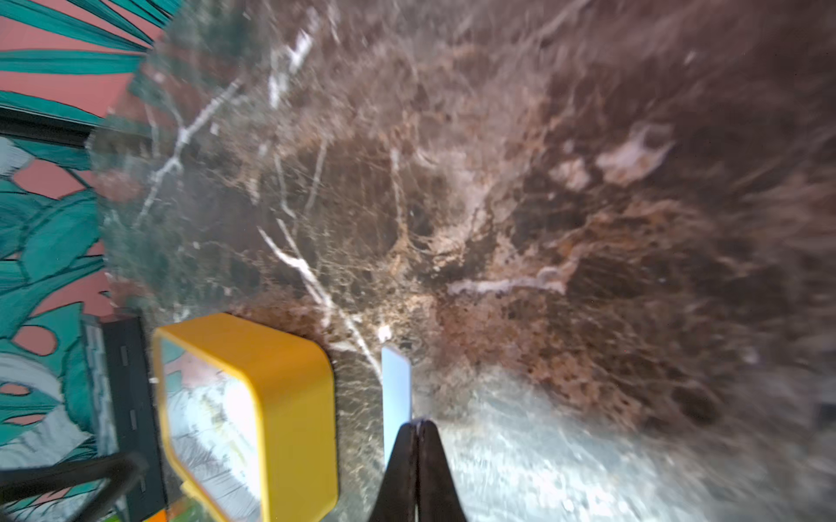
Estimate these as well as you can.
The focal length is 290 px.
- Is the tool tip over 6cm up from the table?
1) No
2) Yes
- 1)
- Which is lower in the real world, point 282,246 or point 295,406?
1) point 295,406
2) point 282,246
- 2)
